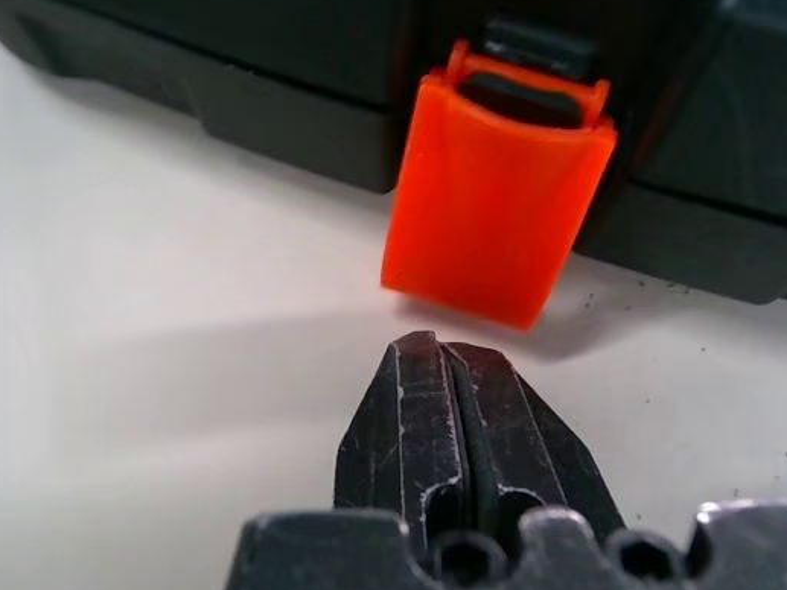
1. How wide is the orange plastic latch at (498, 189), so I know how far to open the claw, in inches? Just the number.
1
